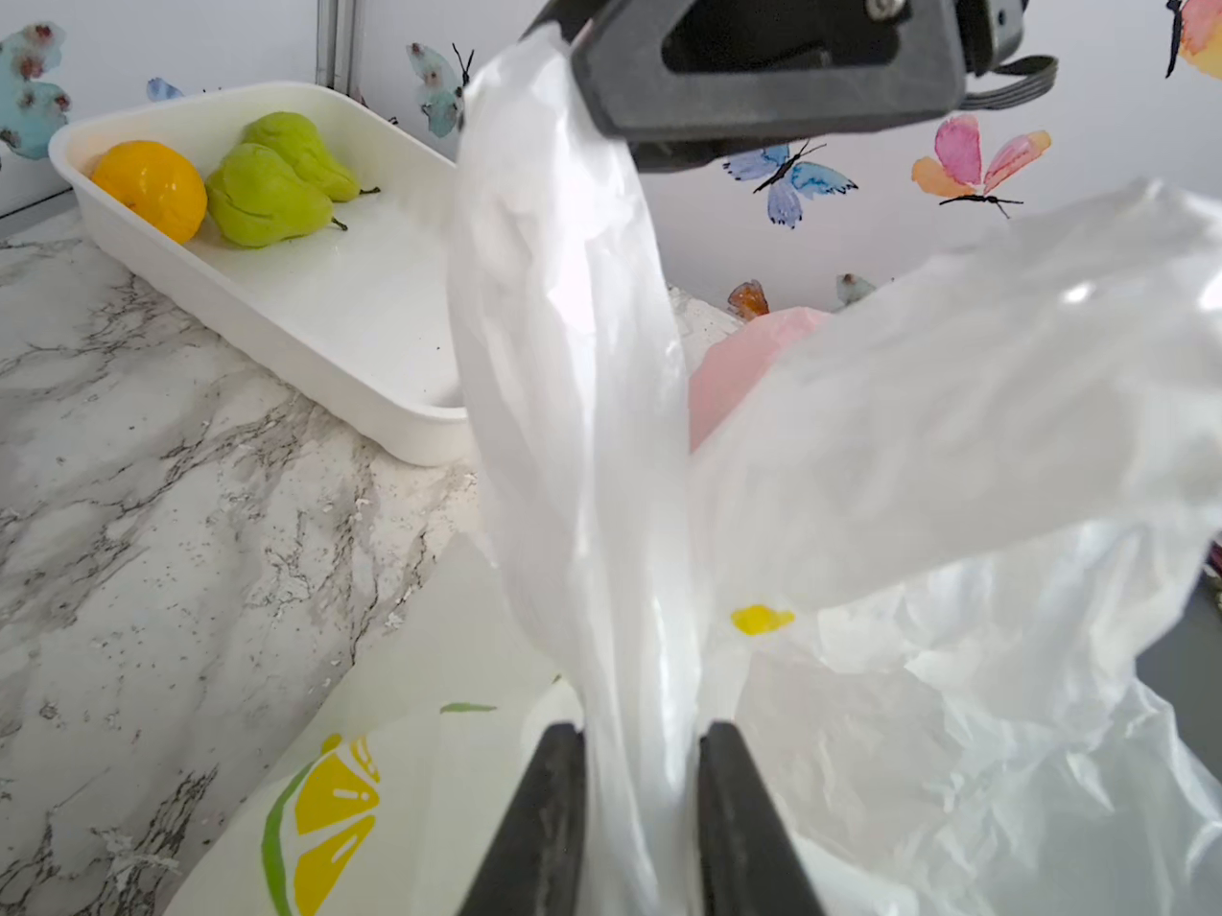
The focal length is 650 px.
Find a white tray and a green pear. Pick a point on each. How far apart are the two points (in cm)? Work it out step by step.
White tray: pixel (326, 304), depth ≈ 50.9 cm
Green pear: pixel (269, 208), depth ≈ 49.5 cm
Offset in the image plane ≈ 7.7 cm
Depth offset = 50.9 − 49.5 = 1.4 cm
Total distance = √(offset in the image plane² + depth offset²) = √(7.7² + 1.4²) = 7.8 cm
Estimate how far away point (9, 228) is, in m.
0.470
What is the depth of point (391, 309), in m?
0.531
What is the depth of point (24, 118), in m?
0.468
